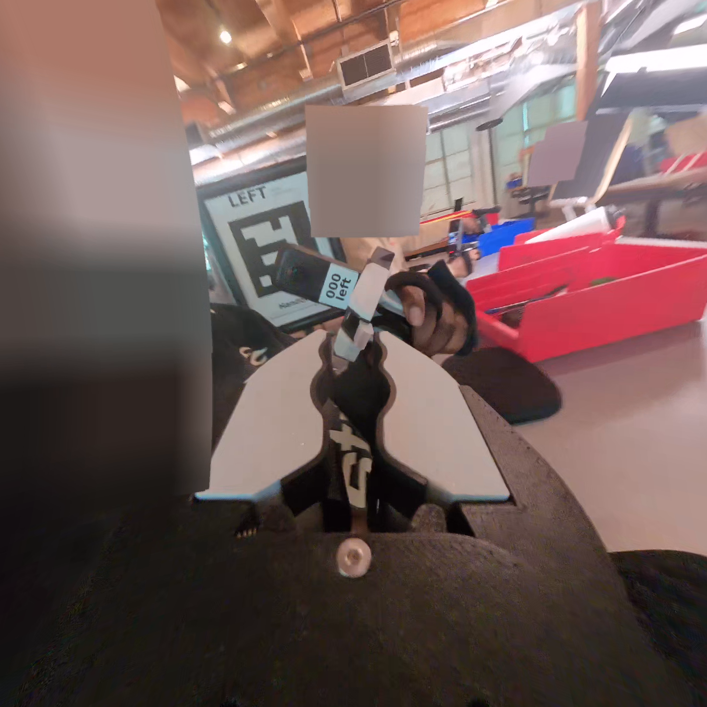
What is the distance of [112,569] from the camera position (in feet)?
0.168

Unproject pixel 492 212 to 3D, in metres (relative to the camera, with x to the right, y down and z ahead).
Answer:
(0.878, -0.888, 1.869)

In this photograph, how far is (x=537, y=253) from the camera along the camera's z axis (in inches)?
33.06

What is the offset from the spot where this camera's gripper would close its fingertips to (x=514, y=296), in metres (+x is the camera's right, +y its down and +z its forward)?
(0.334, -0.109, 0.471)

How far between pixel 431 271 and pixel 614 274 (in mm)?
566

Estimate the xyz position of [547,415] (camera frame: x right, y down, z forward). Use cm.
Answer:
(22.9, 7.4, 35.0)

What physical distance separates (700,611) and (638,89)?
947mm

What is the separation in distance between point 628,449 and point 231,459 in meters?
0.371

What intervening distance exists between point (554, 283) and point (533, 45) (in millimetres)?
6133

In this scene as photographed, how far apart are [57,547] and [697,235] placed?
3598 millimetres

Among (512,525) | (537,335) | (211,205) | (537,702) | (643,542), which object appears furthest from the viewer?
(211,205)

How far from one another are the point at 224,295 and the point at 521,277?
0.607 m

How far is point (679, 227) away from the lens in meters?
2.520

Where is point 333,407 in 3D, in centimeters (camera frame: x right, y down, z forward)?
(-2.6, 6.8, 37.3)

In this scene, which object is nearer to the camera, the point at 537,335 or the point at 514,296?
the point at 537,335

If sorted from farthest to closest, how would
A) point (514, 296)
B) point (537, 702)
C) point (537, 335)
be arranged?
point (514, 296)
point (537, 335)
point (537, 702)

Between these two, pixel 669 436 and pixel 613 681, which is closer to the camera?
pixel 613 681

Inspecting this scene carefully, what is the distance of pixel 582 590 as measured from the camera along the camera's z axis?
5.0cm

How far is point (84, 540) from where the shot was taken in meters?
0.167

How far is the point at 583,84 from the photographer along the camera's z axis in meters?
3.912

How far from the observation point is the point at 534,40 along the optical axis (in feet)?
13.809

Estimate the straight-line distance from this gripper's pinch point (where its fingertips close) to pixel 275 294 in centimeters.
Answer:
50.9

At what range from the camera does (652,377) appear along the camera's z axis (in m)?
0.363

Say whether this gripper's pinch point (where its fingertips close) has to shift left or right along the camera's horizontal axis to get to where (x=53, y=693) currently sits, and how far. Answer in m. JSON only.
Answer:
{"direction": "left", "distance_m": 0.039}

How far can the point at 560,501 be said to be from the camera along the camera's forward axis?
0.205ft

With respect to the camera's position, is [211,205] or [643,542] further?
[211,205]

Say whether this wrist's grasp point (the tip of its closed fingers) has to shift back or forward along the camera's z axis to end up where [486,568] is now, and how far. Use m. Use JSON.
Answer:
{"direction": "back", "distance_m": 0.096}
